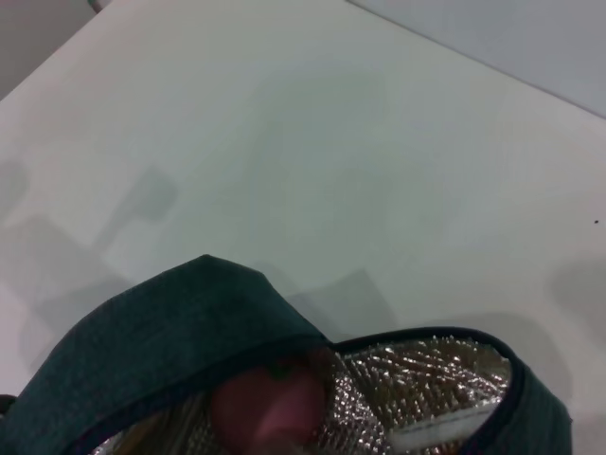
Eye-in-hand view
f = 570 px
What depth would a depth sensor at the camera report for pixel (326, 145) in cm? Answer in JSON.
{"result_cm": 46.0}
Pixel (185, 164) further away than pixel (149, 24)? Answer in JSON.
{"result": false}
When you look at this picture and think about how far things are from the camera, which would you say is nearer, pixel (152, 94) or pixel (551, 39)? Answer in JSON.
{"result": "pixel (551, 39)"}
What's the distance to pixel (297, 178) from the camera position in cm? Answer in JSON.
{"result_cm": 45.3}
